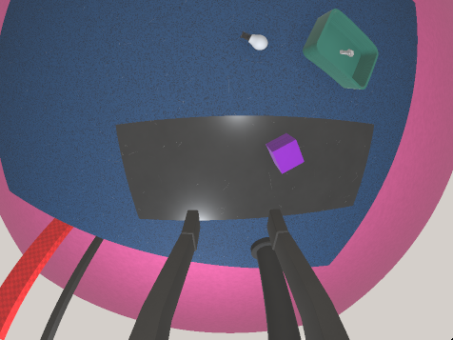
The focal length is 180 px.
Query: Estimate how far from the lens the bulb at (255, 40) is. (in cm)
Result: It's roughly 25.7cm from the lens.
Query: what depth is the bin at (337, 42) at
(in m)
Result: I'd say 0.270m.
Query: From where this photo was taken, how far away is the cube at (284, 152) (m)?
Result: 0.324m, roughly.
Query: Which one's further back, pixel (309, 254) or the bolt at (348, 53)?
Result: Pixel (309, 254), by depth.
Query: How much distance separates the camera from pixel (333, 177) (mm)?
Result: 414mm from the camera.
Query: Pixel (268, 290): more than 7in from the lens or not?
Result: yes
